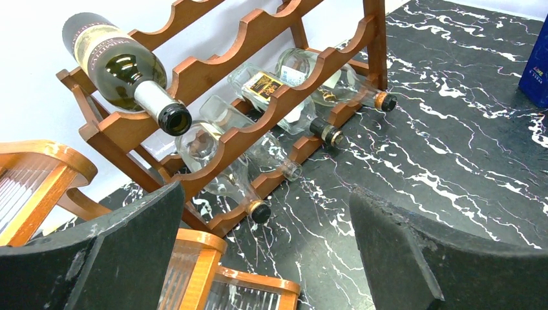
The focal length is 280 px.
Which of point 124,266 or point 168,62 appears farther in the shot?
point 168,62

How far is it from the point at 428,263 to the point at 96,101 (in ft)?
1.600

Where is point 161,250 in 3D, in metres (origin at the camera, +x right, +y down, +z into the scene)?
(-0.047, 0.041, 0.122)

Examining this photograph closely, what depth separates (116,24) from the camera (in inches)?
18.68

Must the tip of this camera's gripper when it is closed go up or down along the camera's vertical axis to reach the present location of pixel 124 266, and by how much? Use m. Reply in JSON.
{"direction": "down", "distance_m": 0.018}

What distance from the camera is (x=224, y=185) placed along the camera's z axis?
1.477 ft

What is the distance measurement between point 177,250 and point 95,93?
371mm

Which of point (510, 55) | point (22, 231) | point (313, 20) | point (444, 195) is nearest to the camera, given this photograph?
point (22, 231)

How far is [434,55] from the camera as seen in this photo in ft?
1.799

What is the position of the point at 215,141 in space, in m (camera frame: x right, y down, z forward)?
(-0.094, -0.029, 0.496)

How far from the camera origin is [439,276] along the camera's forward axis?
2.78 inches

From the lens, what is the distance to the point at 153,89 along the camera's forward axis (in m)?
0.272

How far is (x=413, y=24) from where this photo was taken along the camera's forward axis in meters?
0.632

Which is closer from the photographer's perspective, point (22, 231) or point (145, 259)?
point (145, 259)

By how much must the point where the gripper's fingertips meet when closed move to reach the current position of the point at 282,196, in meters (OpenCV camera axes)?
(0.024, 0.046, 0.317)

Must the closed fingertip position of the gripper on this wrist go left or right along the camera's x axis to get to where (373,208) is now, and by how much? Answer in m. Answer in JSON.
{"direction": "right", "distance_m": 0.046}

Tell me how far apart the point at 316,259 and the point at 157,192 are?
0.307 m

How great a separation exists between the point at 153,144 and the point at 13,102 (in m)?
0.236

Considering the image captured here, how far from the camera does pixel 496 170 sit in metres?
0.375

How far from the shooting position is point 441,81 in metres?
0.502

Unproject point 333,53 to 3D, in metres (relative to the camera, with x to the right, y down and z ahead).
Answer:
(0.095, -0.154, 0.411)

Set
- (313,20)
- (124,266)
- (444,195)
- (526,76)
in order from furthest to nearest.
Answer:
(313,20)
(526,76)
(444,195)
(124,266)

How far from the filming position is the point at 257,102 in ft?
1.800

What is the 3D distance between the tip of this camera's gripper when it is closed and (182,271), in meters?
0.169

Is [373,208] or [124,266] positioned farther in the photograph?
[373,208]

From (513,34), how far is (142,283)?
0.704 meters

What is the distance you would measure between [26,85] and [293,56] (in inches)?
19.02
